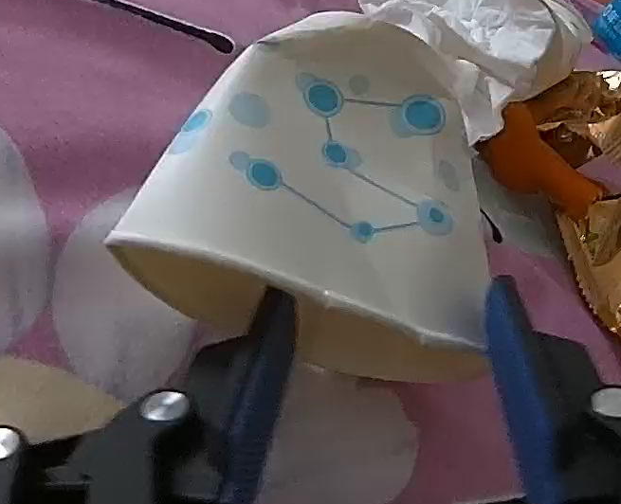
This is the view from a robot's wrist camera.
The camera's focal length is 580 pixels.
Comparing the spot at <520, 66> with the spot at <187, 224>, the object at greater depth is the spot at <520, 66>.
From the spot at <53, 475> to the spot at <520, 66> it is 19 cm.
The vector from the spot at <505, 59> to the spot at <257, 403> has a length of 16 cm.
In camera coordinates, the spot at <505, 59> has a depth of 20 cm.
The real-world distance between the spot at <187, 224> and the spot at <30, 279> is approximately 4 cm.
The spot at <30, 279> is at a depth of 11 cm.
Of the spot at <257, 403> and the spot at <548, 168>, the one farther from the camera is the spot at <548, 168>.
